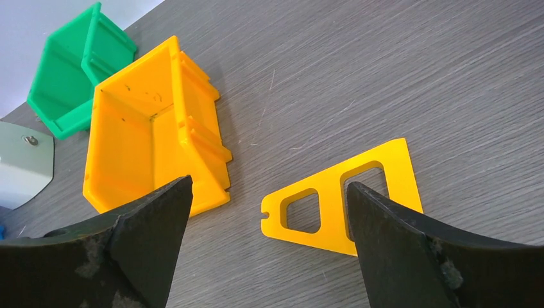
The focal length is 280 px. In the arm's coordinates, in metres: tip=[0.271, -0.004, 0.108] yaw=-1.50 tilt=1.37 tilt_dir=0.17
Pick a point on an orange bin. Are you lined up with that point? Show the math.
Orange bin: at (155, 144)
Where the gripper would land if it went straight down: (316, 219)
Offset right in the image ≈ -0.205 m
Offset up in the image ≈ 0.117 m
Image right, in the arm's axes = (cos(yaw), sin(yaw)) = (cos(-1.50), sin(-1.50)) = (0.071, -0.997)
Image up, in the arm's axes = (-sin(yaw), cos(yaw)) = (0.997, 0.071)
Move = offset right × image right + offset up × image up = -0.205 × (0.071, -0.997) + 0.117 × (0.997, 0.071) = (0.102, 0.213) m
Goal = tip + move = (0.271, -0.004) + (0.102, 0.213) = (0.373, 0.209) m
Length of the move = √(0.102² + 0.213²) = 0.236 m
Lined up (within 0.02 m)? 0.236 ≥ 0.02, so no
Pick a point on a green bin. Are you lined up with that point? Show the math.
Green bin: at (89, 49)
Where the gripper would land if it went straight down: (316, 219)
Offset right in the image ≈ -0.274 m
Offset up in the image ≈ 0.237 m
Image right, in the arm's axes = (cos(yaw), sin(yaw)) = (cos(-1.50), sin(-1.50)) = (0.071, -0.997)
Image up, in the arm's axes = (-sin(yaw), cos(yaw)) = (0.997, 0.071)
Move = offset right × image right + offset up × image up = -0.274 × (0.071, -0.997) + 0.237 × (0.997, 0.071) = (0.217, 0.290) m
Goal = tip + move = (0.271, -0.004) + (0.217, 0.290) = (0.488, 0.286) m
Length of the move = √(0.217² + 0.290²) = 0.362 m
Lined up (within 0.02 m)? 0.362 ≥ 0.02, so no
